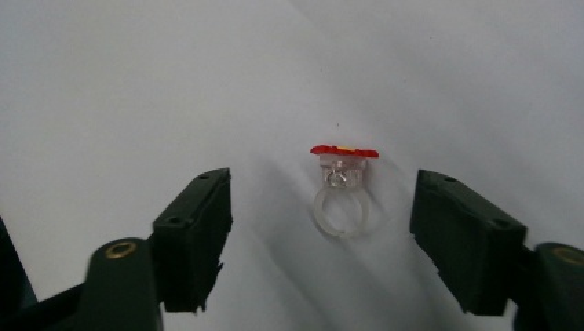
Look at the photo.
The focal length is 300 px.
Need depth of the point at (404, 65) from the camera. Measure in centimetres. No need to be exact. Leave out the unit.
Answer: 12
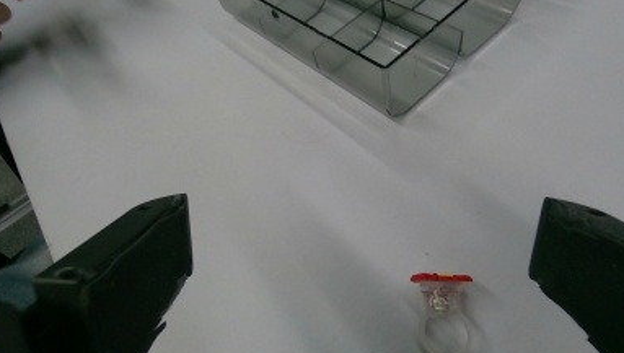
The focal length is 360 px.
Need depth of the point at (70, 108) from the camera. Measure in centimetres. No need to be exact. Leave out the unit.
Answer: 29
